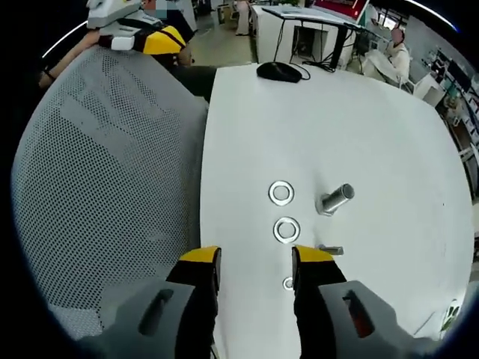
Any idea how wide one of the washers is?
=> 1.4 in.
